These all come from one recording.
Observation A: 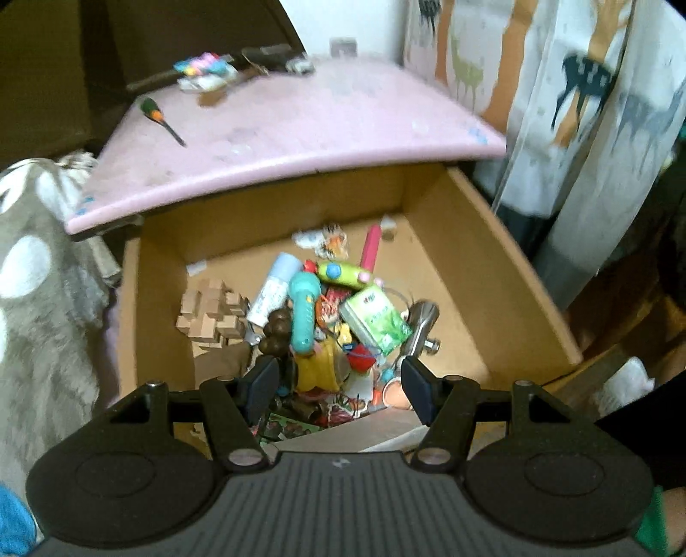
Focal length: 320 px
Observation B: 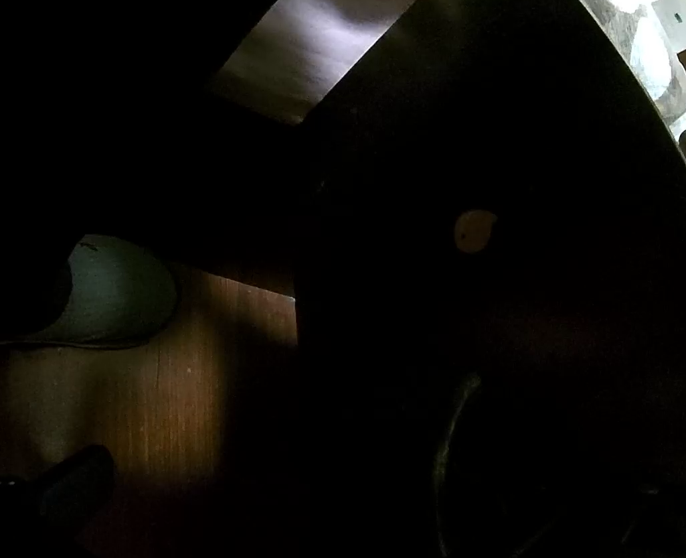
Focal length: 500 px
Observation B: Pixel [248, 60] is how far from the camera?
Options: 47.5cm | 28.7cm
28.7cm
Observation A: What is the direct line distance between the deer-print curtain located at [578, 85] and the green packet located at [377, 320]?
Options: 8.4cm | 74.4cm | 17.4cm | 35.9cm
35.9cm
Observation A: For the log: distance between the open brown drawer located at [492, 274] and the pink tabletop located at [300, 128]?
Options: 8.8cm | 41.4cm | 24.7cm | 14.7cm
24.7cm
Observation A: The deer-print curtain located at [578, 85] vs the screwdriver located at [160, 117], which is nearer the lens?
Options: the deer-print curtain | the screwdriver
the deer-print curtain
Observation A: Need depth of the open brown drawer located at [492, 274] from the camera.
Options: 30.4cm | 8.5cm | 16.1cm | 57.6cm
30.4cm
